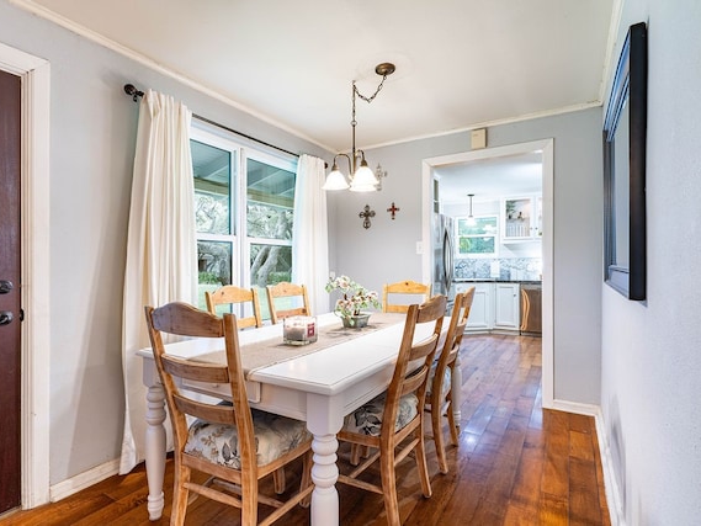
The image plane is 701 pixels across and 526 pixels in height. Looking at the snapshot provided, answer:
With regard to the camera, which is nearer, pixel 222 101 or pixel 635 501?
pixel 635 501

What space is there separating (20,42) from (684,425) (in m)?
2.75

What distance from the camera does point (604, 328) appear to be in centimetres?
259

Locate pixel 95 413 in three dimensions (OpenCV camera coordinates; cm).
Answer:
(-132, 78, 205)

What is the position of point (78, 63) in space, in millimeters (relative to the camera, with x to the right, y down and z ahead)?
(-1366, -1003, 1986)

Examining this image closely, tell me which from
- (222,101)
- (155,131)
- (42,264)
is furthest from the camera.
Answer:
(222,101)

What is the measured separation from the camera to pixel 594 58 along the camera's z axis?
7.25ft

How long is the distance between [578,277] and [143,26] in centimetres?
314

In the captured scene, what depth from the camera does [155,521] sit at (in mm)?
1681

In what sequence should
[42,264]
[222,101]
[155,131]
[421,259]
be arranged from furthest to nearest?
[421,259] > [222,101] > [155,131] > [42,264]

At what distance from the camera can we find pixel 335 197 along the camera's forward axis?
4022 millimetres

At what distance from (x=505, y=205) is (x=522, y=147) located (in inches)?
145

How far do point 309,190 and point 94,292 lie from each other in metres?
1.93

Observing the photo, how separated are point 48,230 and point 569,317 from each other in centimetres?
328

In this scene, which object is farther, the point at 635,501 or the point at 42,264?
the point at 42,264

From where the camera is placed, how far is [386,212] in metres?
3.76

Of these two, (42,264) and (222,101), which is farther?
(222,101)

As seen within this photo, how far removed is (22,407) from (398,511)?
5.76 feet

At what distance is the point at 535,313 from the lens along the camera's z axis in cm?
573

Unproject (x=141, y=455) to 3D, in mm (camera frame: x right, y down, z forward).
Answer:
(-1160, 1066, 2188)

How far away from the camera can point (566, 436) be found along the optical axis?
2.46m

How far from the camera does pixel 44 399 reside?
6.05 feet

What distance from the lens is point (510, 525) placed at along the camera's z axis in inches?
64.4
